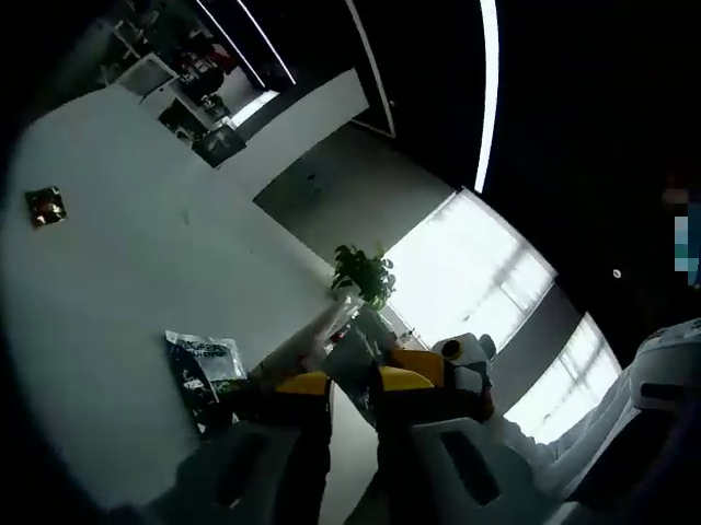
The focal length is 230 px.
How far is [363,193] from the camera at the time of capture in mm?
3086

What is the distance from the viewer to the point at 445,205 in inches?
108.88

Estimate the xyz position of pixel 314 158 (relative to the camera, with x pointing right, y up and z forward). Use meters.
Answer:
(-0.673, 1.737, 3.520)

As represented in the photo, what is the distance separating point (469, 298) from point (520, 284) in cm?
69.0

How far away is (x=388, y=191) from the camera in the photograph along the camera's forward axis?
9.829 feet

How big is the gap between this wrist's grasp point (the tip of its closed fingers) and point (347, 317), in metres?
0.15

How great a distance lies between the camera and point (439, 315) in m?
2.38

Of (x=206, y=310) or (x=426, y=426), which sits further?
(x=206, y=310)

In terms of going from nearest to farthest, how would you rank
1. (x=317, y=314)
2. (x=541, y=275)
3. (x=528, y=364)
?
(x=317, y=314) < (x=528, y=364) < (x=541, y=275)

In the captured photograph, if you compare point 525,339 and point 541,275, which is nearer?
point 525,339

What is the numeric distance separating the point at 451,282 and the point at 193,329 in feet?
8.46

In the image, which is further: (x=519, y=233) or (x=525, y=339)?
(x=519, y=233)

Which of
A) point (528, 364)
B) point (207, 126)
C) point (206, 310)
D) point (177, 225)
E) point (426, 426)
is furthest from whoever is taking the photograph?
point (528, 364)

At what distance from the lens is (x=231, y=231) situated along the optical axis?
578mm

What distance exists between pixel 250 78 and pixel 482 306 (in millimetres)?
6062

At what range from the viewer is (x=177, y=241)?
1.042 feet

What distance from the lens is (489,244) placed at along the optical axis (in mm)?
2459

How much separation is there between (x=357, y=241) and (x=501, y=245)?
70.90 inches

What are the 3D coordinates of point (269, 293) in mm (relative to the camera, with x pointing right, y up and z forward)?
(-206, -74, 529)

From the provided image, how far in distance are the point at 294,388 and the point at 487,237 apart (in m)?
2.92

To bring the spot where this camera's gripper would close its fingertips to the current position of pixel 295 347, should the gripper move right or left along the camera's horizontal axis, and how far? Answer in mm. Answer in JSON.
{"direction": "left", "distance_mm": 69}

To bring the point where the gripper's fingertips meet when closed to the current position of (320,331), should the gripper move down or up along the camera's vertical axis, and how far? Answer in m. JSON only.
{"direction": "down", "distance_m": 0.027}

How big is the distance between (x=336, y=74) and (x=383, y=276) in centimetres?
272.3

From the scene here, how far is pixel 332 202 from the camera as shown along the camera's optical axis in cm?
314.9

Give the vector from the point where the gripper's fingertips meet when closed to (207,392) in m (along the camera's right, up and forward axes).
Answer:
(-0.154, -0.086, 0.055)

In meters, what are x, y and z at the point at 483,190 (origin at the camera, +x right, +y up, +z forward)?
(1.534, 0.865, 2.380)

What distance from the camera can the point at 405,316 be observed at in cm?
248.8
